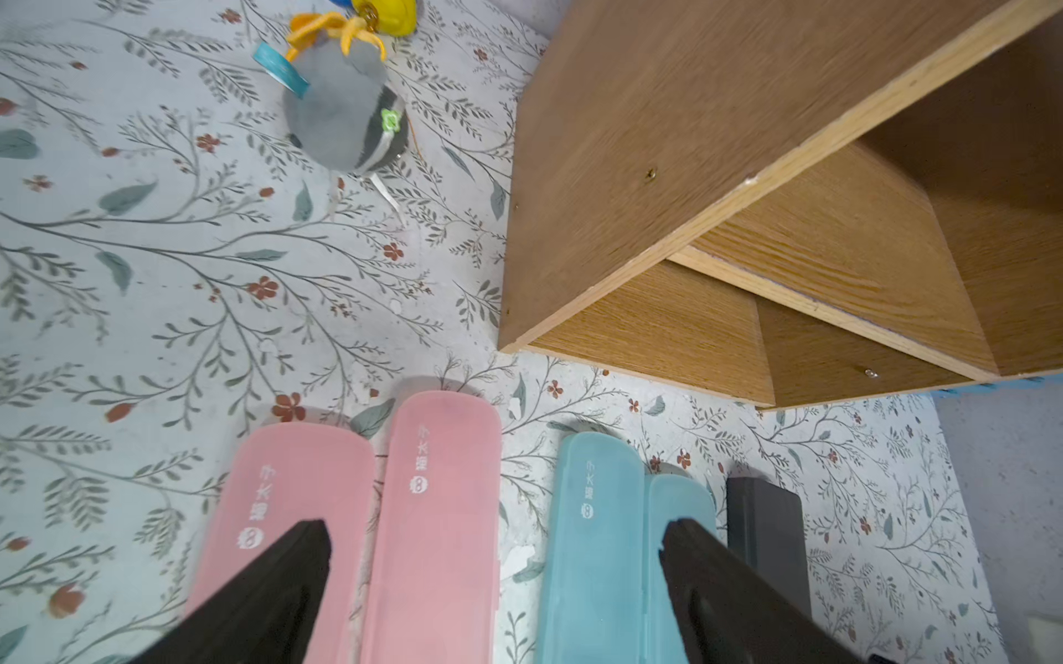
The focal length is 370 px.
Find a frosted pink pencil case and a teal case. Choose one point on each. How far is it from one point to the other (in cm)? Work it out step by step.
Frosted pink pencil case: pixel (433, 586), depth ≈ 21.4 cm
Teal case: pixel (607, 618), depth ≈ 26.5 cm
Gap across the image ≈ 12.6 cm
Depth gap = 26.5 − 21.4 = 5.1 cm
Distance = √(gap across the image² + depth gap²) = √(12.6² + 5.1²) = 13.6 cm
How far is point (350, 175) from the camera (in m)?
0.29
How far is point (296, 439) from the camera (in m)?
0.21
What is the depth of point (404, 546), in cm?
21.0
